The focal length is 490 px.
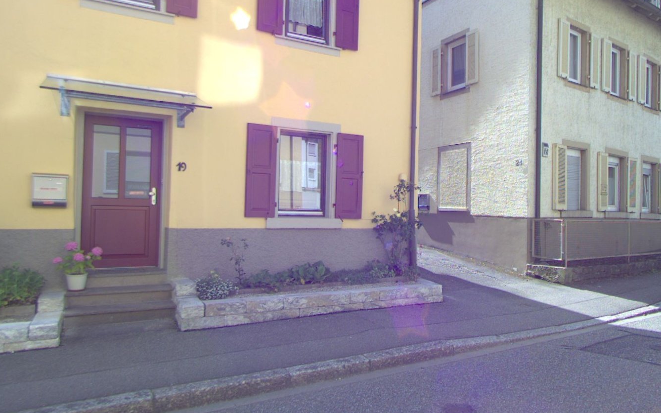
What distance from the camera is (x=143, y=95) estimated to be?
22.6ft

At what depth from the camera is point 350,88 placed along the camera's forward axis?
8269 mm

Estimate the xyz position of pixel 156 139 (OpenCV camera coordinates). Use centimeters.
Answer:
(-255, -96, 738)

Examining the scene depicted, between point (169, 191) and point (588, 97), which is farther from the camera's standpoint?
point (588, 97)

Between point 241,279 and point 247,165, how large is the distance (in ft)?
5.38

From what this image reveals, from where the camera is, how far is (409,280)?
302 inches

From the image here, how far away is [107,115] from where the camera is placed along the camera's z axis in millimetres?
7124

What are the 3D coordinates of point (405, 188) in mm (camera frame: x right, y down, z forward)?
(1324, -309, 8502)

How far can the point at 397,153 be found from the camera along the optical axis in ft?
28.7

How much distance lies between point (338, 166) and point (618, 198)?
9005 millimetres

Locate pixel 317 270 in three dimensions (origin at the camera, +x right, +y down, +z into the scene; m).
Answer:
(-0.19, 0.94, 7.45)

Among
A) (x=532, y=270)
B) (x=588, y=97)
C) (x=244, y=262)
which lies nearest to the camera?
(x=244, y=262)

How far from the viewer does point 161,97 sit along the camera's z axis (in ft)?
23.0

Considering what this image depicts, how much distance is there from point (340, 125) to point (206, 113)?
2.20 metres

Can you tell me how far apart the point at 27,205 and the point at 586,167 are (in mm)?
11418

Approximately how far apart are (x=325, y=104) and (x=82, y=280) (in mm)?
4317

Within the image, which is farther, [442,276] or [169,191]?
[442,276]

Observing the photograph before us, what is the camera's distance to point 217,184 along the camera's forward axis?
288 inches

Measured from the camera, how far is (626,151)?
1289cm

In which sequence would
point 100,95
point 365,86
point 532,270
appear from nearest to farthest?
point 100,95
point 365,86
point 532,270

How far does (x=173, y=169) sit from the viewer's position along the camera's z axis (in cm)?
706

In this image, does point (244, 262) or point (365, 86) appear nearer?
point (244, 262)

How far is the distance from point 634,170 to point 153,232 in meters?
12.5
